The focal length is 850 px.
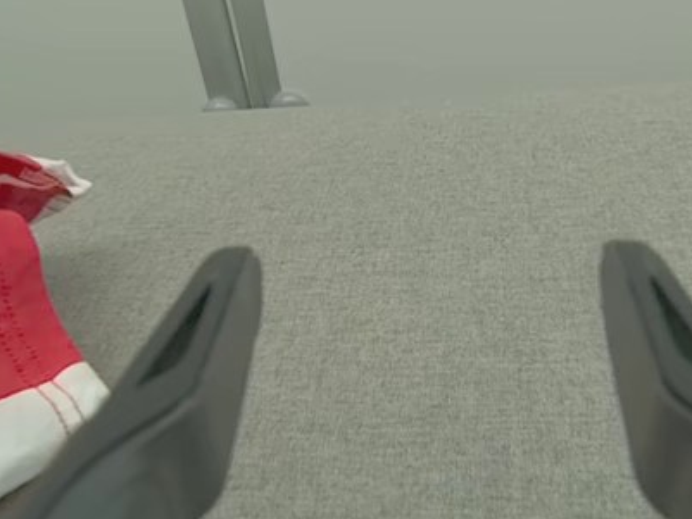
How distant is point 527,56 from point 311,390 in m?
0.571

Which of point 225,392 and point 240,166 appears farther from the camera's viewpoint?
point 240,166

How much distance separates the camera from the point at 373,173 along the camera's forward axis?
1.256 ft

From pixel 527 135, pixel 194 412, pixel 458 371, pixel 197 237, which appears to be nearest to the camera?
pixel 194 412

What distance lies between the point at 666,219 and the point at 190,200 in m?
0.203

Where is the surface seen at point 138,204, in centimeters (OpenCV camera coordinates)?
(-9.2, -2.5, 38.7)

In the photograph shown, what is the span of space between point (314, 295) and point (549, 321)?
8.4 centimetres

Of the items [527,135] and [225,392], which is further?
[527,135]

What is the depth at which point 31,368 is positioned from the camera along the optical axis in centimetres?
25.5

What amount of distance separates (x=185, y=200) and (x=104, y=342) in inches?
3.82

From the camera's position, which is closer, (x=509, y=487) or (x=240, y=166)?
(x=509, y=487)

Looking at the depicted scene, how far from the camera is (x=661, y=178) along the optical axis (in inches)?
13.70

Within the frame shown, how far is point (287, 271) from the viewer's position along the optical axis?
32.4 centimetres

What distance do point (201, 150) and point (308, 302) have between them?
6.02 inches

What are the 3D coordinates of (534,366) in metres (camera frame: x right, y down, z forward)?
(0.059, 0.033, 0.265)

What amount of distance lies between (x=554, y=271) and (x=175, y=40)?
0.587 meters

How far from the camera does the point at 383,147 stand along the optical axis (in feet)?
1.347

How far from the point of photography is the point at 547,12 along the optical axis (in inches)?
29.05

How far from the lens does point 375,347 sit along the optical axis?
282mm

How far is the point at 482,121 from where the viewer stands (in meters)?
0.429

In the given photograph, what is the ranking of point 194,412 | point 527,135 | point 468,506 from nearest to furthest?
1. point 194,412
2. point 468,506
3. point 527,135

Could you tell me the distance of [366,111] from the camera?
0.450 m

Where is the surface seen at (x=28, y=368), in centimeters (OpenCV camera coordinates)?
(-9.1, 3.1, 25.4)
